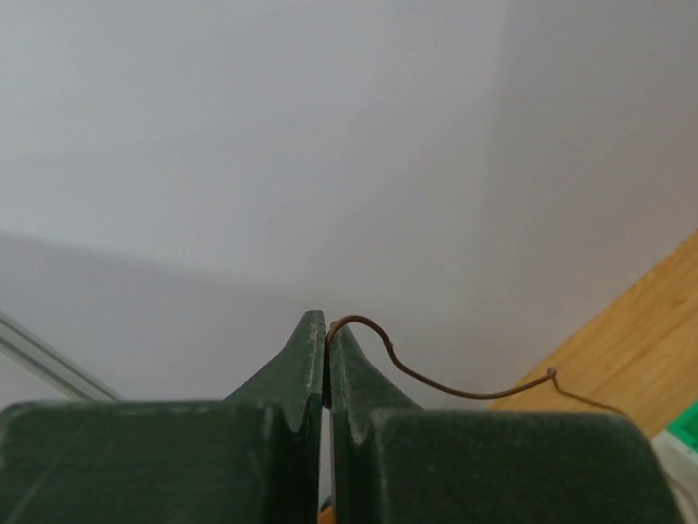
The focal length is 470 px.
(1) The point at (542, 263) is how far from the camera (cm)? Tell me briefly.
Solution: The distance from the camera to the point at (542, 263) is 77.6 cm.
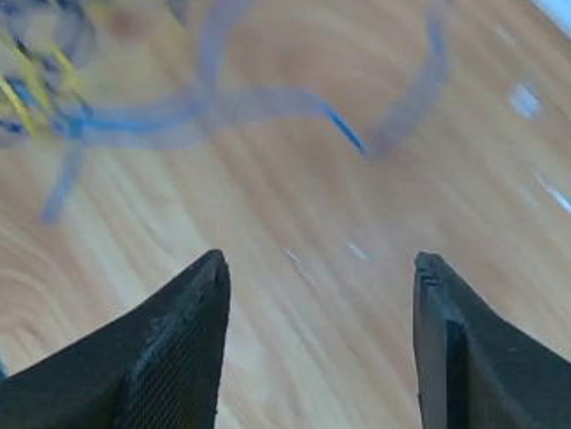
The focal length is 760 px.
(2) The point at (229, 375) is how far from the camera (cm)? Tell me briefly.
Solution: The distance from the camera to the point at (229, 375) is 28.9 cm.
